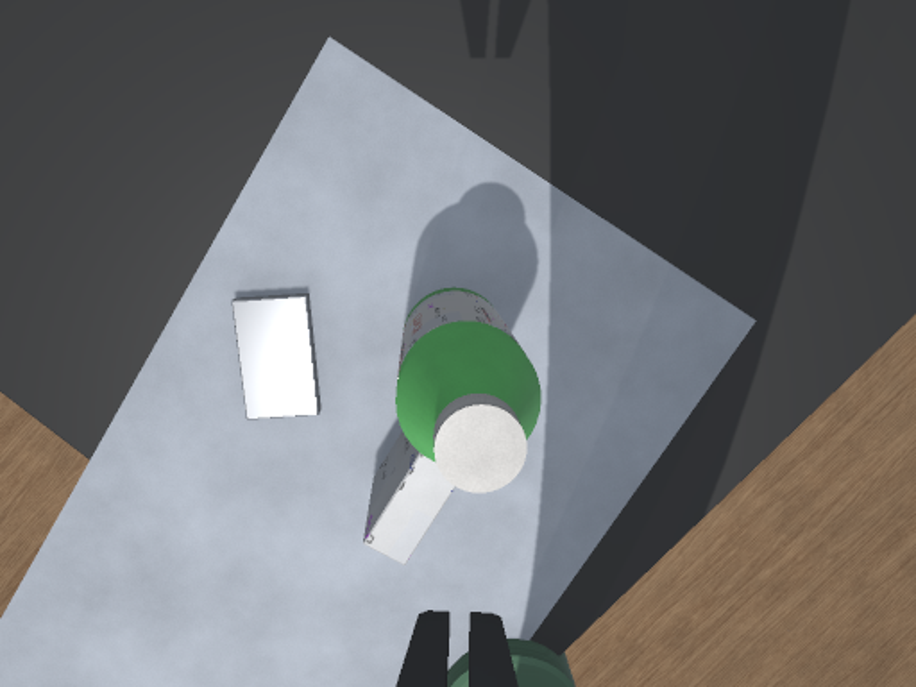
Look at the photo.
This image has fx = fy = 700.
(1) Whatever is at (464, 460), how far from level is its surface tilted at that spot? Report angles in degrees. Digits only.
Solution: 0
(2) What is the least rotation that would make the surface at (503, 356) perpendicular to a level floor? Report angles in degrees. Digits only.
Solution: 24
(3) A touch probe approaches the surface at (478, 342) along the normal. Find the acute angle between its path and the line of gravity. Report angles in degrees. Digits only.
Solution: 66
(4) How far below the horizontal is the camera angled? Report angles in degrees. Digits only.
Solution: 78
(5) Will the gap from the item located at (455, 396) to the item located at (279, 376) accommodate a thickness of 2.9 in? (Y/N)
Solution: N
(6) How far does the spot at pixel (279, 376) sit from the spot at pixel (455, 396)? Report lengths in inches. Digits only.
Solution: 6.9
